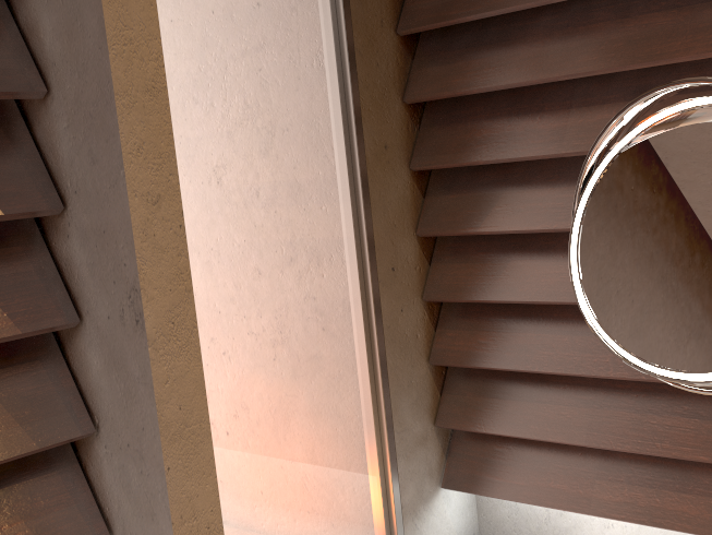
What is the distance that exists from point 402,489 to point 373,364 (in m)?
0.38

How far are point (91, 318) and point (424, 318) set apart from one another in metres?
1.36

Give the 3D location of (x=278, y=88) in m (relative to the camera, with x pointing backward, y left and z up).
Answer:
(-2.45, 0.19, 0.45)

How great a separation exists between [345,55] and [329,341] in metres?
0.76

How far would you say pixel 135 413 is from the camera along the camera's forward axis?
62.1 inches

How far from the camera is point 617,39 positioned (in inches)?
91.3

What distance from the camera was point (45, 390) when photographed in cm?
163

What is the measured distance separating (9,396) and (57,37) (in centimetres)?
58

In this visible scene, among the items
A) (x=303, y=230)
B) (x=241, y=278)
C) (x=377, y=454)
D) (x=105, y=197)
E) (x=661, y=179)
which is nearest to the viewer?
(x=661, y=179)

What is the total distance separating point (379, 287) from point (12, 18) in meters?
1.31

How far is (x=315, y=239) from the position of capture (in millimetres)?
2540

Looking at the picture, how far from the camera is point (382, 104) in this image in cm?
269

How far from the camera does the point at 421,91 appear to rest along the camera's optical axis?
107 inches

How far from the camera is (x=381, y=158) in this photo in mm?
2685

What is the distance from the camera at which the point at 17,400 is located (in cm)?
159

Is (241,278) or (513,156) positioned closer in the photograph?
(241,278)

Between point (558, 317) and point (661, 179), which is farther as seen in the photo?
point (558, 317)

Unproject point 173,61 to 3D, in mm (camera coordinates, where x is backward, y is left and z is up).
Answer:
(-2214, 411, 465)

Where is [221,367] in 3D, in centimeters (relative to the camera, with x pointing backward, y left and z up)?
(-231, 32, -24)

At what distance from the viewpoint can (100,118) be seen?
152 centimetres

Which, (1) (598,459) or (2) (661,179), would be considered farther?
(1) (598,459)

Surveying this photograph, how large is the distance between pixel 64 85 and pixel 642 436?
1.62 m

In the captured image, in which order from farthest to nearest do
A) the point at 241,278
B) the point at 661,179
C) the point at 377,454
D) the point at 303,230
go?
the point at 377,454
the point at 303,230
the point at 241,278
the point at 661,179
